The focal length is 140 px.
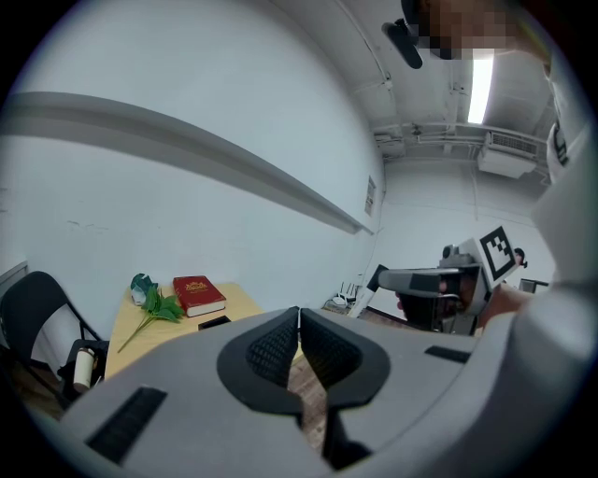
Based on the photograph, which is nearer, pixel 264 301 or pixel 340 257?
pixel 264 301

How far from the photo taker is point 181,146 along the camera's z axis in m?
0.492

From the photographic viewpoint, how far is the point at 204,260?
69.4cm

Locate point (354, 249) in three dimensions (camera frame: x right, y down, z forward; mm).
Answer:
(922, 178, 2258)

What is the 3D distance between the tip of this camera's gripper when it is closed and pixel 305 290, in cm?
142.8

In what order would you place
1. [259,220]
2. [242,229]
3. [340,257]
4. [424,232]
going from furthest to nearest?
[424,232]
[340,257]
[259,220]
[242,229]

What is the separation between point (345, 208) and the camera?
1.469m

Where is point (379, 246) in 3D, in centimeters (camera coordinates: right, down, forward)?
(165.2, 16.1, 266.3)

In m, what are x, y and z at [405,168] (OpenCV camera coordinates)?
(2.283, -1.531, 2.438)

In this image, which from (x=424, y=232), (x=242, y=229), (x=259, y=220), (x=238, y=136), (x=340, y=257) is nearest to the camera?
(x=238, y=136)

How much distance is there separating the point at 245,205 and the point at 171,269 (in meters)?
0.547

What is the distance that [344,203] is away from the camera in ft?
4.722

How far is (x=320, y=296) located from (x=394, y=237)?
1.971 m

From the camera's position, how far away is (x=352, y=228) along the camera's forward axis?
206.9cm

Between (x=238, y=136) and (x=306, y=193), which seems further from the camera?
(x=306, y=193)

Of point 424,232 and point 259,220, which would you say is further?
point 424,232

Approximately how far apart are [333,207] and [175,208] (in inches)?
50.91

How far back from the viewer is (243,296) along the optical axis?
2.387 feet

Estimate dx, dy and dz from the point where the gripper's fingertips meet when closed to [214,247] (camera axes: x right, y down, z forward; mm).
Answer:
(-489, -4, 618)

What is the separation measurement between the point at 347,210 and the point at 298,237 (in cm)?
68.3

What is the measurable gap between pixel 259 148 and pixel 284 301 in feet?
3.956

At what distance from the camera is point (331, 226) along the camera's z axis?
1.596m

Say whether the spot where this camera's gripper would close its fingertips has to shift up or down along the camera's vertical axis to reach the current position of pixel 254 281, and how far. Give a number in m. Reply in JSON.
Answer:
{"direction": "down", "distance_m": 0.253}

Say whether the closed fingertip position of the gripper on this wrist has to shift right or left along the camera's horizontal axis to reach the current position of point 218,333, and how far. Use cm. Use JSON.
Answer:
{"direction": "left", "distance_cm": 5.1}

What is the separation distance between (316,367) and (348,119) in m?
1.985

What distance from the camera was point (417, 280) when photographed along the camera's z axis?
128mm

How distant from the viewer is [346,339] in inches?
2.36
